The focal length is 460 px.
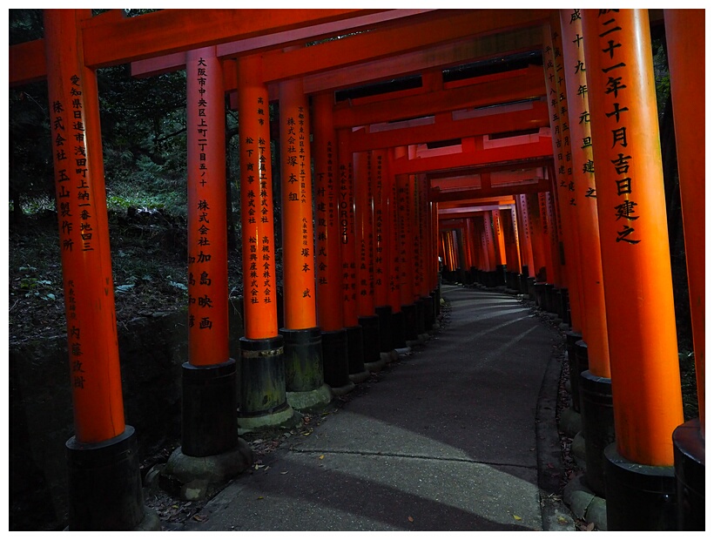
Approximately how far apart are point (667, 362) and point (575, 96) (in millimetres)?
2125

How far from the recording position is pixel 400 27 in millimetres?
4332

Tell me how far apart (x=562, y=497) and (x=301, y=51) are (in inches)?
186

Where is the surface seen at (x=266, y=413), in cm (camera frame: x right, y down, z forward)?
(-100, 159, 514)

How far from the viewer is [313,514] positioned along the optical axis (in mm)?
3273

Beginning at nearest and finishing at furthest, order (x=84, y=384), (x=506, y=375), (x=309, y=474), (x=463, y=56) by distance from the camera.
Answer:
(x=84, y=384)
(x=309, y=474)
(x=463, y=56)
(x=506, y=375)

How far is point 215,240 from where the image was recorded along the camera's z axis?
4.28 metres

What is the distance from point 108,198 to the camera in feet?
31.7

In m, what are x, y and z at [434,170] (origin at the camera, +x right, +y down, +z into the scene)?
(1.66, -2.13, 9.88)

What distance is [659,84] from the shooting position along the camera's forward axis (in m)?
7.32

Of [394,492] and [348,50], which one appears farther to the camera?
[348,50]

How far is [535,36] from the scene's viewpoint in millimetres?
4836

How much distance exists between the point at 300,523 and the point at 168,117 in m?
9.42

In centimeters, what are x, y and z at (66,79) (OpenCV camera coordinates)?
(-191, -125, 305)

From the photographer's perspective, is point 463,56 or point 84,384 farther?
point 463,56

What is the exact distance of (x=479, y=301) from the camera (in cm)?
1770

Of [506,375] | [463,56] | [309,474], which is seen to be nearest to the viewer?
[309,474]

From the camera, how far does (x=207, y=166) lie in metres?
4.26

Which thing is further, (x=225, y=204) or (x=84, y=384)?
(x=225, y=204)

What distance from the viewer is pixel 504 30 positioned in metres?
4.23

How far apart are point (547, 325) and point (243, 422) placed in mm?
8730

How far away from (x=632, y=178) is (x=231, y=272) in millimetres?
7939

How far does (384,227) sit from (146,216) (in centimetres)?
469
